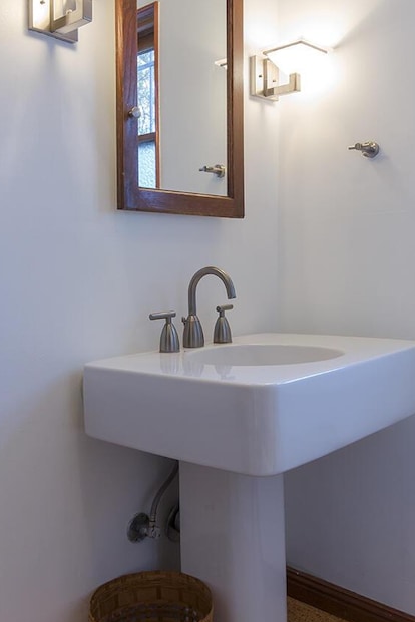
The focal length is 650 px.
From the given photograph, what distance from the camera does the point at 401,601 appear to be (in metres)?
1.79

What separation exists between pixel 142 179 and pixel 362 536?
1.16 m

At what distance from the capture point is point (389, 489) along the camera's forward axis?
1797 mm

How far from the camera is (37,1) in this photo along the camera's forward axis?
1326 millimetres

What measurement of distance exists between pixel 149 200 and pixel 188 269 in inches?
9.5

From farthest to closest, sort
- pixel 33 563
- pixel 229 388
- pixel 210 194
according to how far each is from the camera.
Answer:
pixel 210 194
pixel 33 563
pixel 229 388

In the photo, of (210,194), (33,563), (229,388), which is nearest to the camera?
(229,388)

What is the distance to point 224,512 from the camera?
4.80ft

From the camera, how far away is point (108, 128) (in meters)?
1.50

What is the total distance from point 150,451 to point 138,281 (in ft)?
1.48

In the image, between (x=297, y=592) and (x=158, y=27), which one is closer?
(x=158, y=27)

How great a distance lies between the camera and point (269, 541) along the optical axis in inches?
58.8

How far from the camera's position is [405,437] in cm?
176

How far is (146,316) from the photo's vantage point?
1.62 meters

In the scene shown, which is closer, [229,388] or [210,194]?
[229,388]

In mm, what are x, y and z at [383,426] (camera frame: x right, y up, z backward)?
(386, -252, -1445)

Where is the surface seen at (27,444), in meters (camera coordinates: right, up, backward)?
(-0.38, -0.28, -1.37)

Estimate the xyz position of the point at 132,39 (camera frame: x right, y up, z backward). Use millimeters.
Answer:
(-173, 632, -1494)

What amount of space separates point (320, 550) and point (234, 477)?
689mm

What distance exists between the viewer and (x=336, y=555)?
75.9 inches

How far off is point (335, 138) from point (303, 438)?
1.01 m

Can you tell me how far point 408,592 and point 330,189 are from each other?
1123 mm

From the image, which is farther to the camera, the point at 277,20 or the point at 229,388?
the point at 277,20
